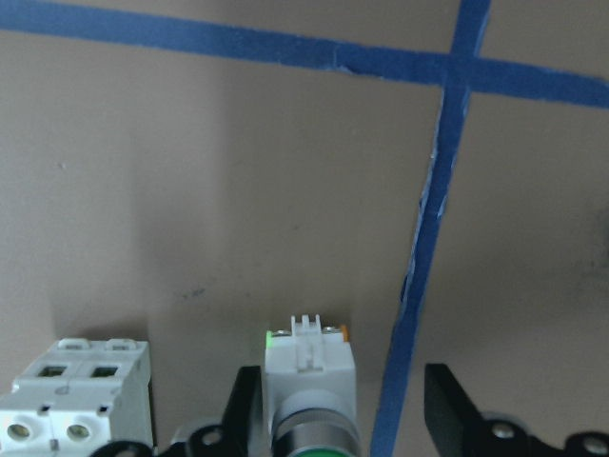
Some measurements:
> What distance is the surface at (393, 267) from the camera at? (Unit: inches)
6.7
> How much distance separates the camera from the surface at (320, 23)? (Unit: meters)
0.141
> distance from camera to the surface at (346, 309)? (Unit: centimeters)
17.4
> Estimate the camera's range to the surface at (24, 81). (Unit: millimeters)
141
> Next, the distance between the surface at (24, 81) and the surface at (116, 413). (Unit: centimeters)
11.1
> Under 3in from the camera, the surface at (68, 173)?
no
